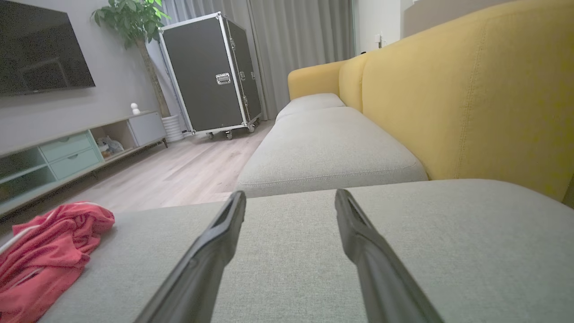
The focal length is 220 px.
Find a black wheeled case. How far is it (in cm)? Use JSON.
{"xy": [210, 76], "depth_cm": 239.9}
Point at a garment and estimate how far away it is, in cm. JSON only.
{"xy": [49, 242], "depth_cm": 32.7}
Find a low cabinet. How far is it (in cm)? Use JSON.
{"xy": [67, 152], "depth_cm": 172.1}
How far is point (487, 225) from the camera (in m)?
0.290
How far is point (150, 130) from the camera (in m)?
2.580
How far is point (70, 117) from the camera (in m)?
2.049
